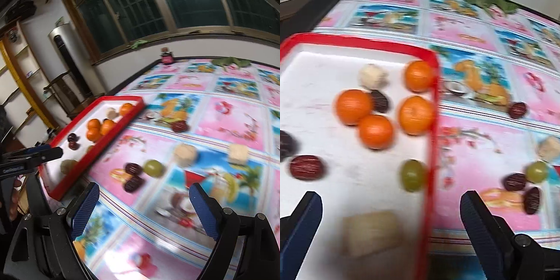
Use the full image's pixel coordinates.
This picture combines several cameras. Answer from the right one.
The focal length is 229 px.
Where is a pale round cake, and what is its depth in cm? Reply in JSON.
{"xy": [371, 75], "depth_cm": 23.8}
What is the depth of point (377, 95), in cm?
23.0
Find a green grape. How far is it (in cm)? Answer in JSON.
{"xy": [412, 174], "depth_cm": 17.8}
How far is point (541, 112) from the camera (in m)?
0.273
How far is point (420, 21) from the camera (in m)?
0.393
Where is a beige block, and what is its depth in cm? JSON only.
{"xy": [372, 234], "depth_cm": 14.0}
